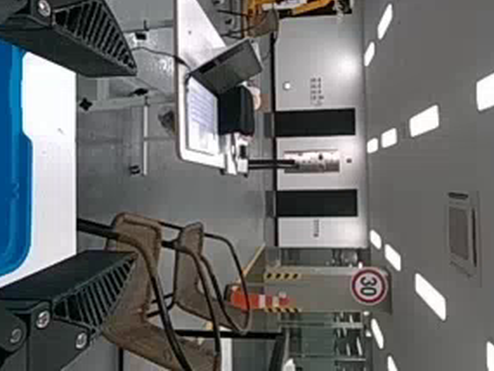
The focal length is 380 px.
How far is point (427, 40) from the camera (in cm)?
506.4
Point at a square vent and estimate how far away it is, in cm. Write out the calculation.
Position in the image: (461, 224)
Edge pixels: (463, 193), (463, 273)
Apparent size = 273 - 193 = 80 px
Real size ≈ 83.8 cm
Distance = focal length * real size / apparent size = 380 * 83.8 / 80 = 398.1 cm
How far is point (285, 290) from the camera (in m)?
7.893
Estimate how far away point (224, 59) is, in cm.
126.7
